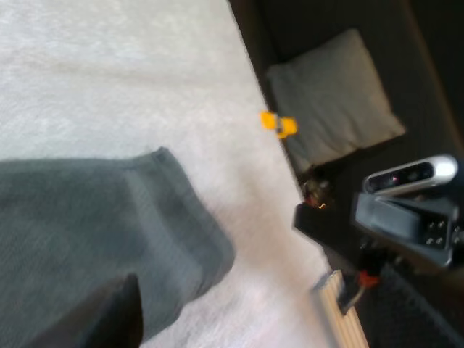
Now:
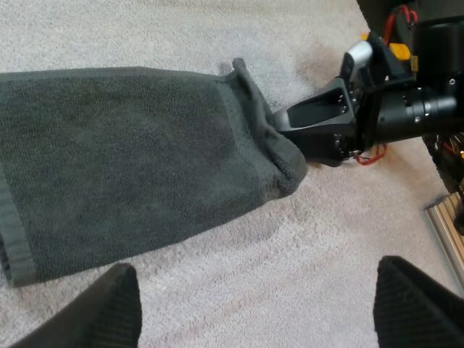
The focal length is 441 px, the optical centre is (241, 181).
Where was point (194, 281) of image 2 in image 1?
out of view
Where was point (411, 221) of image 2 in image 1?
[302, 306]
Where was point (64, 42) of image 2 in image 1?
out of view
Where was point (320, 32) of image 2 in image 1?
[224, 105]
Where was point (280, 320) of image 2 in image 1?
out of view
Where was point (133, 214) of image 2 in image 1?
out of view
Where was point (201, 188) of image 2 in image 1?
hidden
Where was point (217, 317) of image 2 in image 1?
out of view
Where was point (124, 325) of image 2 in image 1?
on the gripper
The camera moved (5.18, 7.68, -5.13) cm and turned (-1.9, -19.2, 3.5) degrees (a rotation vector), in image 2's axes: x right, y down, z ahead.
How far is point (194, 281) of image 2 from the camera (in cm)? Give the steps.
Same point in image 1: out of view, so can't triangulate
Depth by eye: about 34.3 cm
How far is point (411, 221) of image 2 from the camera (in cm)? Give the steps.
Same point in image 1: (302, 306)
Lens distortion: small
With the camera's turn undone = (302, 306) rotated by (1.9, 19.2, -3.5) degrees = (473, 294)
Parallax in y = 294 - 221 = 73 px
Pixels from centre = 294 - 181 = 113 px
Depth = (focal length * move down - pixels from centre * move ahead) / parallax = (441 * 7.68 - 113 * (-5.13)) / 73 = (3386.88 - (-579.69)) / 73 = 3966.57 / 73 = 54.3 cm
